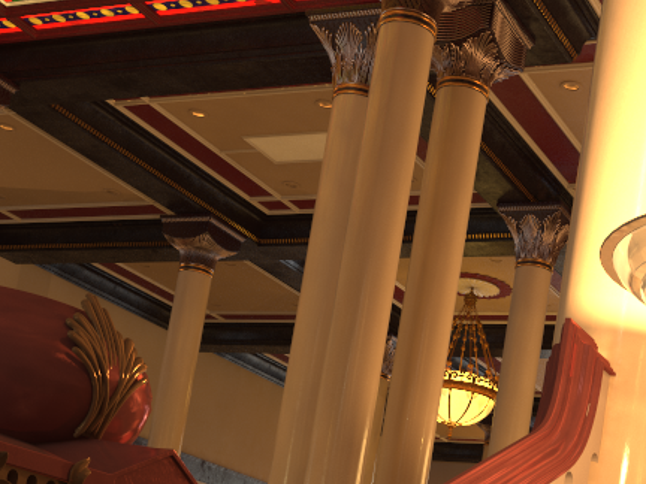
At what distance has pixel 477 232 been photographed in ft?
44.9

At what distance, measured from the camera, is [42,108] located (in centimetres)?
1254

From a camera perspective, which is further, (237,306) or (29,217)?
(237,306)

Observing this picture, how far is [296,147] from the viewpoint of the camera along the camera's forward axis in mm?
13071

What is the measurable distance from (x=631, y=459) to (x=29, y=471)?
1840mm

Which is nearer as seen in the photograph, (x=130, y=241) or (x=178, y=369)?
(x=178, y=369)

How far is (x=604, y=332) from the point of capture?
9.06ft

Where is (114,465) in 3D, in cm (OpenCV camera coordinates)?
(-18, 19, 114)

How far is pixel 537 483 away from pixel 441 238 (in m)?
6.53

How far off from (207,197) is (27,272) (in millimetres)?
4340

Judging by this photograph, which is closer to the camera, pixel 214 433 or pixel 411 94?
pixel 411 94

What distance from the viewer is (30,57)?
39.5ft

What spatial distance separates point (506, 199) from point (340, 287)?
4708mm

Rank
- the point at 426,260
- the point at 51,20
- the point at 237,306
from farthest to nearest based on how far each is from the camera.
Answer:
the point at 237,306 → the point at 51,20 → the point at 426,260

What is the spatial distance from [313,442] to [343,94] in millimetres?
2883

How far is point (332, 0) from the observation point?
10.3 m

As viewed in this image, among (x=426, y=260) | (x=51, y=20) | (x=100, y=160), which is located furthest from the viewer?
(x=100, y=160)

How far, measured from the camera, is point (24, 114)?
12.8 meters

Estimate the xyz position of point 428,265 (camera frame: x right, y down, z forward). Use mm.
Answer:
(685, 147, 8816)

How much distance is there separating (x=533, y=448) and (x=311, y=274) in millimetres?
6841

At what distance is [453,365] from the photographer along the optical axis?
19.1 metres

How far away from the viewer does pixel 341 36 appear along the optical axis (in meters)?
9.77

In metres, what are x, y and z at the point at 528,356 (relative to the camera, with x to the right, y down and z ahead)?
(1.89, 1.02, 12.07)
